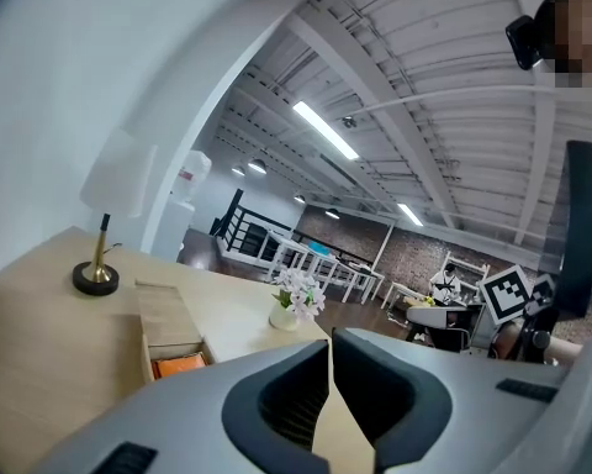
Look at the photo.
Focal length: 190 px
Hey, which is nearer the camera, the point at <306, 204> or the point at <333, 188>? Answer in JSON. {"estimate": "point at <333, 188>"}
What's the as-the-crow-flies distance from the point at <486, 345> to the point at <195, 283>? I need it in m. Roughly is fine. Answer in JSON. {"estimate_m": 0.8}
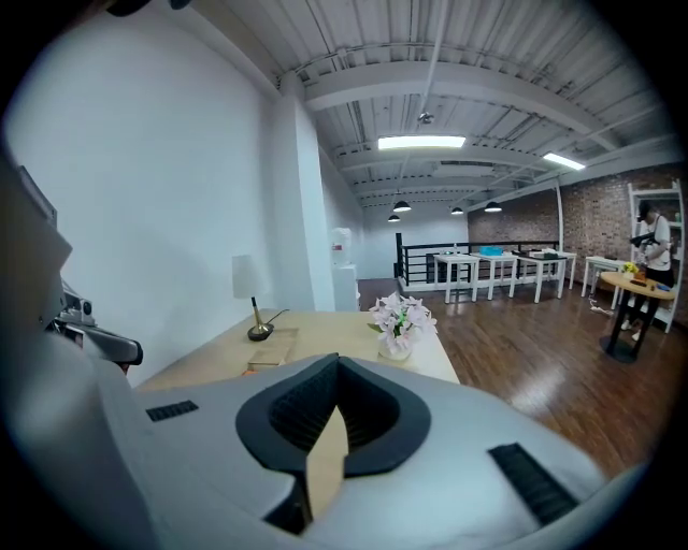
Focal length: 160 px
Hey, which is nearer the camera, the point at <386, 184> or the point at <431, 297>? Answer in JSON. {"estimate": "point at <431, 297>"}
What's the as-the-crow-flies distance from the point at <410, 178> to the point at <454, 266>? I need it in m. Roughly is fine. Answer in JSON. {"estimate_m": 2.6}
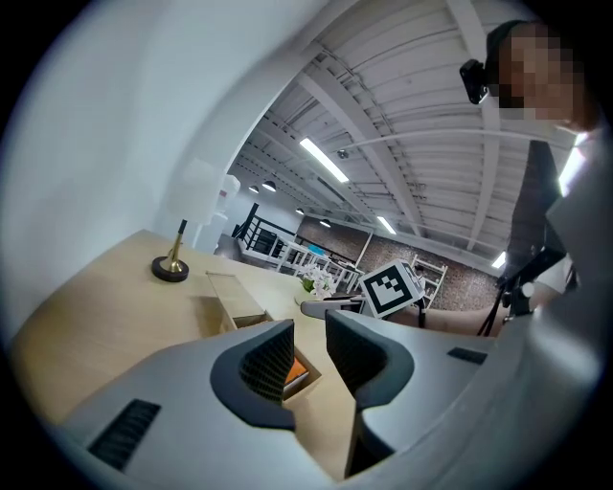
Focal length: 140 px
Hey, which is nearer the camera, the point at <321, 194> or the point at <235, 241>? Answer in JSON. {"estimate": "point at <235, 241>"}
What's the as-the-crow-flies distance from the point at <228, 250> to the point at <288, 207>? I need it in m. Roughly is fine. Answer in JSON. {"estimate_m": 2.6}
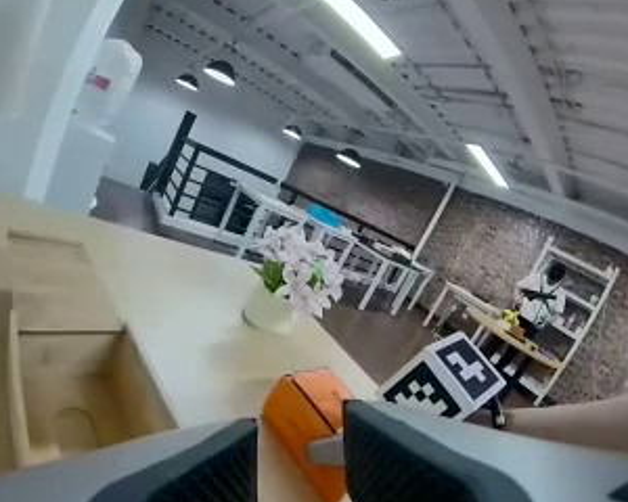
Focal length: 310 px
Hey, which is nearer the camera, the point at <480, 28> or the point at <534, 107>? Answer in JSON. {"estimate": "point at <480, 28>"}
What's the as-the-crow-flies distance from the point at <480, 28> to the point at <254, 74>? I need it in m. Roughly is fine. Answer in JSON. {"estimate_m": 3.6}
